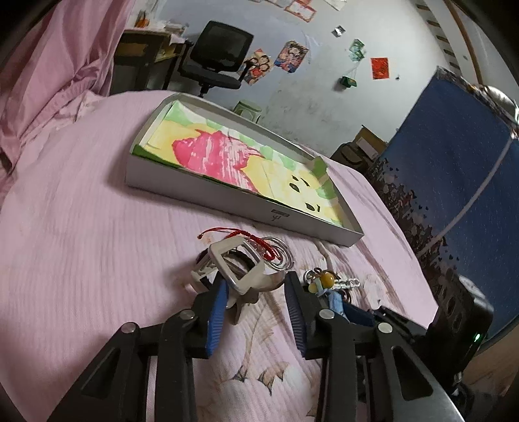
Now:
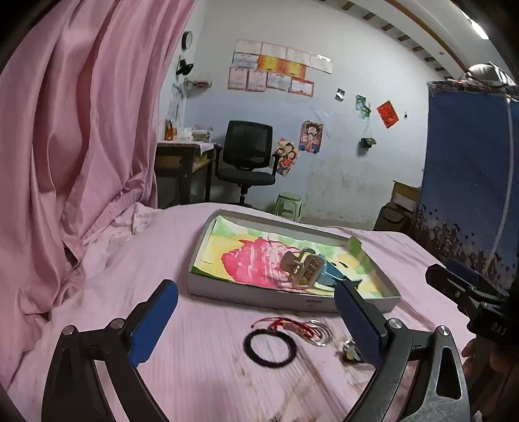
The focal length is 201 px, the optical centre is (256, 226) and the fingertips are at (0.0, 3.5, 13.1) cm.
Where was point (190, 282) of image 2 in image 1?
[129, 169]
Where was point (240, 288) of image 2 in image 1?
[191, 180]
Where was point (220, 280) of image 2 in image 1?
[168, 166]
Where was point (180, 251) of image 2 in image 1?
[124, 132]
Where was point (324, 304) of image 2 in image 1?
[289, 219]
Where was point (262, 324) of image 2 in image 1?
[213, 234]
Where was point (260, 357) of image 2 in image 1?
[209, 280]
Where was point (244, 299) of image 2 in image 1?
[193, 197]
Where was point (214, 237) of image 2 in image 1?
[167, 121]
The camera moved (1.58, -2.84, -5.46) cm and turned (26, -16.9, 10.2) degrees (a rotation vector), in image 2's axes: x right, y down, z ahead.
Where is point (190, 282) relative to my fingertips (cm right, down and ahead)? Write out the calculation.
Same point in image 1: (129, 169)
Lens distortion: too large to triangulate
Depth by eye ~ 22.8 cm
Right of the camera ~ -8.0 cm
Down from the camera ~ 6.9 cm
Offset = (right, down, depth) - fingertips = (-8.0, 6.9, 22.8) - (0.0, 3.5, 13.1) = (-8.0, 3.4, 9.7) cm
Between the fingers? no
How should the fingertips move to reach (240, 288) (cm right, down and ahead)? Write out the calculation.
Same point in image 1: (191, 180)
Lens distortion: too large to triangulate
Depth by eye ~ 22.9 cm
Right of the camera ~ -1.9 cm
Down from the camera ~ 7.4 cm
Offset = (right, down, depth) - fingertips = (-1.9, 7.4, 22.9) - (0.0, 3.5, 13.1) = (-1.9, 3.9, 9.8) cm
Between the fingers? no
